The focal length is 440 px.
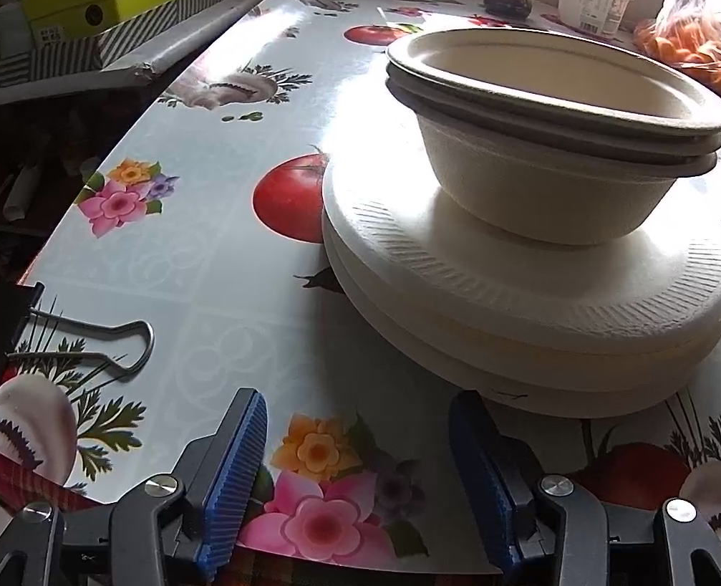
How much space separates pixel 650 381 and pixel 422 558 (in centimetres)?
8.0

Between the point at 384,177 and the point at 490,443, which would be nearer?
the point at 490,443

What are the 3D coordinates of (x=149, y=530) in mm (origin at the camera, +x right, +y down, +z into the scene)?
(-38, 43, 64)

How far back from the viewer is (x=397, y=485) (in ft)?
0.367

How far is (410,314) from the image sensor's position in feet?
0.397

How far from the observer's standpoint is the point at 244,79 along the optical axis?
281mm

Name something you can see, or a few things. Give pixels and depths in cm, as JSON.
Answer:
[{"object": "binder clip", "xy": [0, 339], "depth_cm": 13.5}]

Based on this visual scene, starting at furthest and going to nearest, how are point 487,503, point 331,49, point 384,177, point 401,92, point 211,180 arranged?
point 331,49
point 211,180
point 384,177
point 401,92
point 487,503

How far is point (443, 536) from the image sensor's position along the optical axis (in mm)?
101

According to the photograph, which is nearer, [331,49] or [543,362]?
[543,362]

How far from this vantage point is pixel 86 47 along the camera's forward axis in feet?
1.032

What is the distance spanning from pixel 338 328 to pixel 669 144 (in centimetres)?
11.7

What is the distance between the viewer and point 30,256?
2.314ft

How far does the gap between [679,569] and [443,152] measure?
12.8cm

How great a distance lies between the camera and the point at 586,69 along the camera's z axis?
0.539 ft

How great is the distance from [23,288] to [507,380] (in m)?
0.195

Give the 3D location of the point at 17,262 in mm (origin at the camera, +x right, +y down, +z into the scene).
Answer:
(-715, -61, 709)

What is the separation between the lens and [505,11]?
0.459 meters
